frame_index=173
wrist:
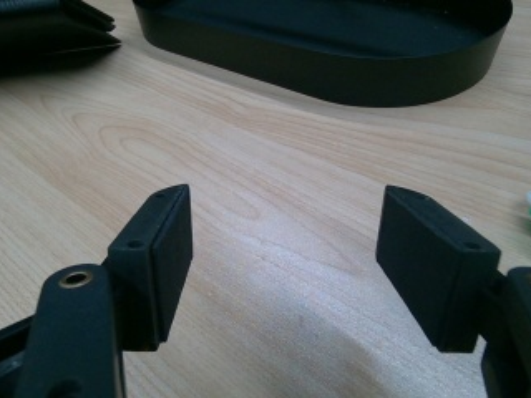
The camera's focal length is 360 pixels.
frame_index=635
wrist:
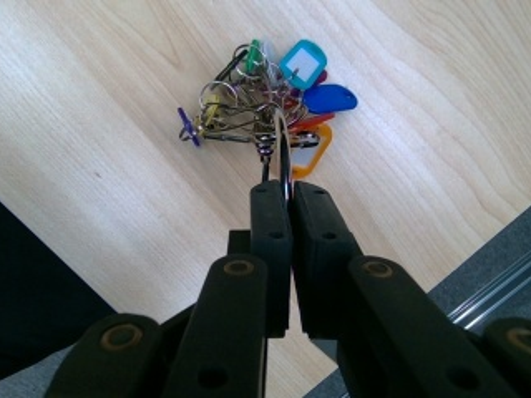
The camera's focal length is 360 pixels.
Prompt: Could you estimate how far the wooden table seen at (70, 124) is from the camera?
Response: 21.0 cm

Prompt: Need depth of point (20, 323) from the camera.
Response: 25.7 cm

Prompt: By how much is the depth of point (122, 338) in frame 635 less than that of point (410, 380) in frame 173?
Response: 5.5 cm

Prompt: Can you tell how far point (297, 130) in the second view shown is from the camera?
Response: 22.0 cm

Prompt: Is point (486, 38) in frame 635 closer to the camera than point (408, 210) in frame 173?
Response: no

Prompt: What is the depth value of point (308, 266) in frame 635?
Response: 8.1 cm

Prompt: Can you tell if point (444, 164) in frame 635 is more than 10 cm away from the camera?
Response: yes

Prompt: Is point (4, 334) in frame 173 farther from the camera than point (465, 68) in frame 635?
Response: no

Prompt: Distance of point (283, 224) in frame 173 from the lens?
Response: 15.7 cm

